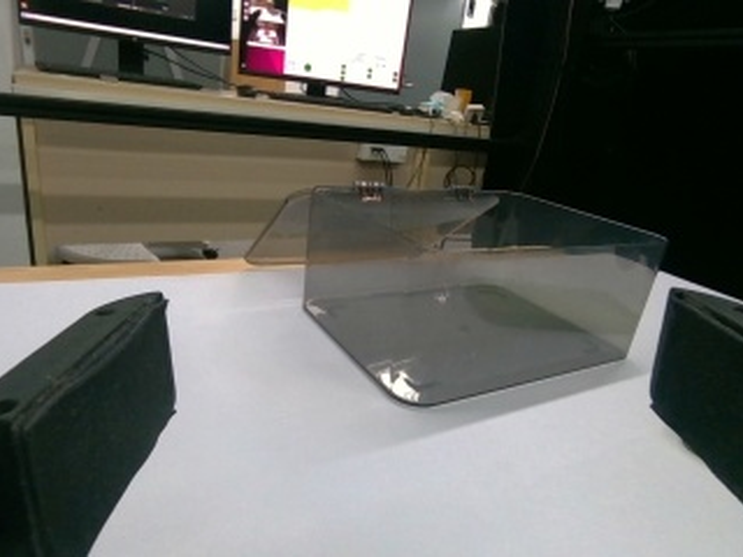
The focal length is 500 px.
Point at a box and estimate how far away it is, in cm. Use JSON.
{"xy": [474, 291], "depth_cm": 28.1}
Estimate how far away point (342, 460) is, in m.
0.246
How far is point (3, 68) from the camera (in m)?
1.095
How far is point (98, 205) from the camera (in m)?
1.334
